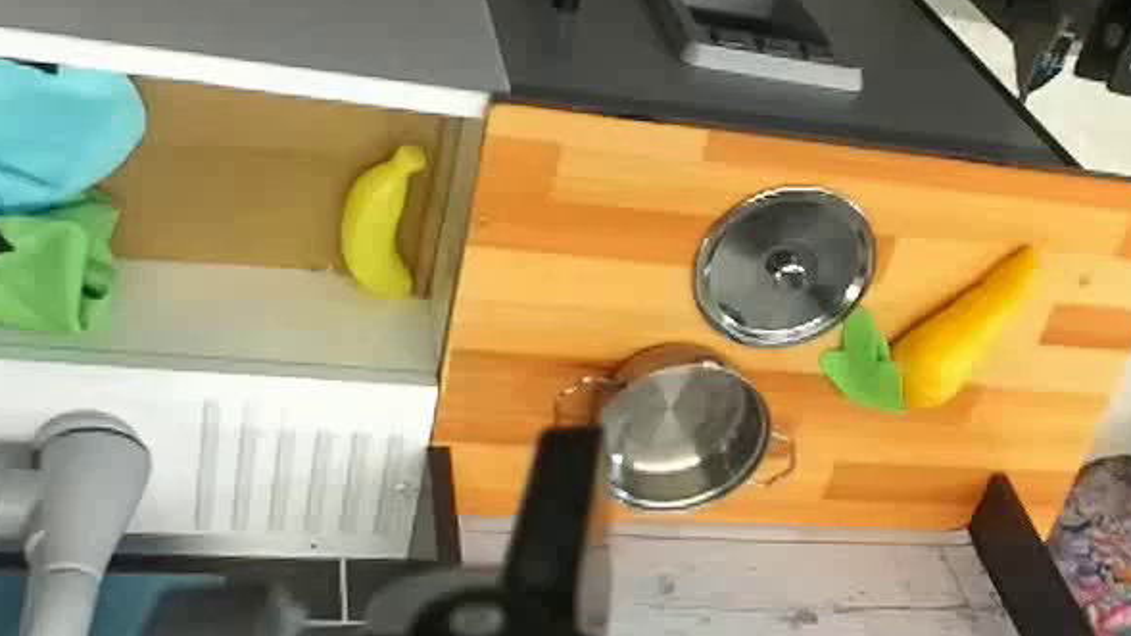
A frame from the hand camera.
Input: Compared with panning right, does panning the camera left carry more or less chance of the lid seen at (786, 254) blocking the middle of the view?
Output: Less
Input: Where should a robot be, right or left of the lid, to pull it away from the side edge of the picture it's nearest?
Output: Left
